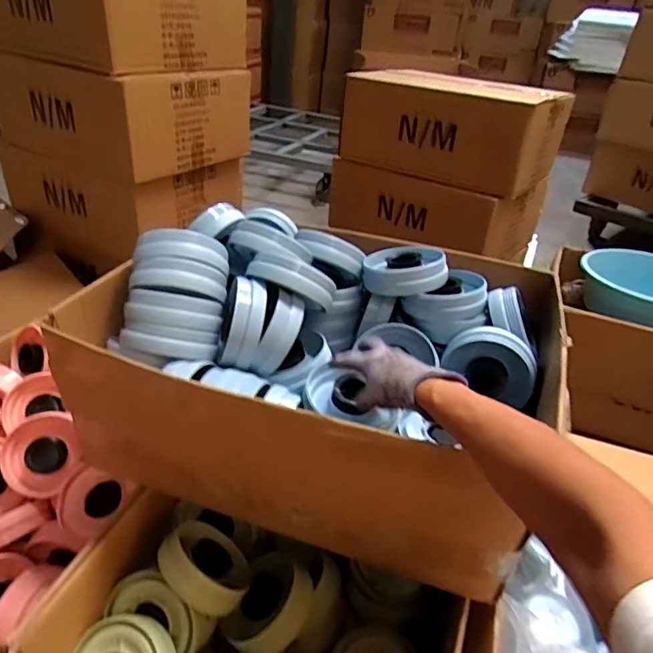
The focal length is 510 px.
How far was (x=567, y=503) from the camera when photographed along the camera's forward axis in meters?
0.311

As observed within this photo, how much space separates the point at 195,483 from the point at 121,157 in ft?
3.312

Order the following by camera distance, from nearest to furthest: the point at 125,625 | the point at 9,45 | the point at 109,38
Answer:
the point at 125,625
the point at 109,38
the point at 9,45

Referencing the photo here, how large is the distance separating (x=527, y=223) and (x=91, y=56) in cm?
146.6

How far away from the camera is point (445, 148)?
1.556 m

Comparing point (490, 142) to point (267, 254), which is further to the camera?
point (490, 142)

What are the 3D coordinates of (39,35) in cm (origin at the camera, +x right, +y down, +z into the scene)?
(-74.5, -75.6, 132.8)

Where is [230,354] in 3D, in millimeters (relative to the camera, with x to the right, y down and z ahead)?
(-130, 37, 689)

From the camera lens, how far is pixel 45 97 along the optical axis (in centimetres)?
141.2

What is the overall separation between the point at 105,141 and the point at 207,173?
1.057 feet

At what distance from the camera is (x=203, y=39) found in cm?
144.6

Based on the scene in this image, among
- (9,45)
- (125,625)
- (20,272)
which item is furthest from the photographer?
(20,272)

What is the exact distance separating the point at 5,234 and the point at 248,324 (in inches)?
61.87

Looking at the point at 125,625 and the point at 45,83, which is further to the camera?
the point at 45,83

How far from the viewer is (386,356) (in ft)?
1.880

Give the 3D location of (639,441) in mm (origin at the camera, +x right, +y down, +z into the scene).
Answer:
(834, 305, 1361)

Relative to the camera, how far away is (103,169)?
142.1cm

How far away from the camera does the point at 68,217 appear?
62.68 inches

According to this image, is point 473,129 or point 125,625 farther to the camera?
point 473,129

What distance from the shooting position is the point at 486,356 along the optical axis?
75.3cm

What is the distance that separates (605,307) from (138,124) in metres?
1.418

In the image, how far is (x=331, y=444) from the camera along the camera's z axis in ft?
1.754

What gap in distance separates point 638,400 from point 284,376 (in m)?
1.037
